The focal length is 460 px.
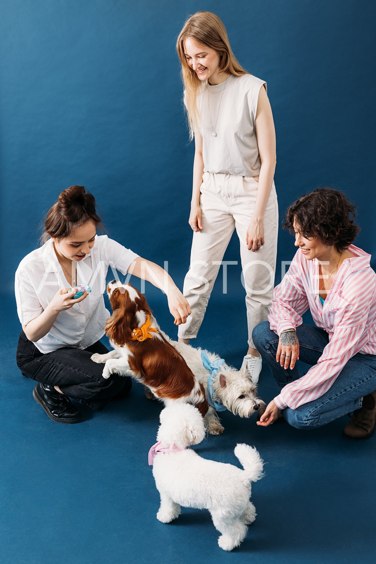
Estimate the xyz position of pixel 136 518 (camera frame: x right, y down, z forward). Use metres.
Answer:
(-0.20, 0.93, 1.80)

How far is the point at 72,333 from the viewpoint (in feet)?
7.63

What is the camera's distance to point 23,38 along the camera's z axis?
3.15m

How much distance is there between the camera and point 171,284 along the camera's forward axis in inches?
85.2

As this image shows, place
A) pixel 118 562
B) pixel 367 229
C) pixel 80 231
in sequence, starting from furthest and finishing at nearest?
pixel 367 229, pixel 80 231, pixel 118 562

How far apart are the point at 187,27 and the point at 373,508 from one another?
226 centimetres

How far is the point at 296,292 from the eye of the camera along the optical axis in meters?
2.26

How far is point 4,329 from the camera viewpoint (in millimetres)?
3201

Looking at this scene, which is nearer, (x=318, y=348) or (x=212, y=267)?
(x=318, y=348)

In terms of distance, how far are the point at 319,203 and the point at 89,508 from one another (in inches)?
60.5

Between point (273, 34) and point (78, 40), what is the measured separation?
4.44 feet

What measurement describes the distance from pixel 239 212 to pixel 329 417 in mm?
1164

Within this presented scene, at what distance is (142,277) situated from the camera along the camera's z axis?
92.2 inches

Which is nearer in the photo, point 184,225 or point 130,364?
point 130,364

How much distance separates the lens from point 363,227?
3.87 metres

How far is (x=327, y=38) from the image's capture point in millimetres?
3230

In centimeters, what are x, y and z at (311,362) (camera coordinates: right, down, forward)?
(62, 40, 228)

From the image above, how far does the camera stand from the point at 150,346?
79.8 inches

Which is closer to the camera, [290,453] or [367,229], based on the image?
[290,453]

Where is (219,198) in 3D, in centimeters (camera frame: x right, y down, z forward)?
(18, -47, 258)

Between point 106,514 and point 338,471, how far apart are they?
101 centimetres

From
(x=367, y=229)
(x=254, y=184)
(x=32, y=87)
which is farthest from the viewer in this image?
(x=367, y=229)

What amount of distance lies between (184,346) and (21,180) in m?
2.05
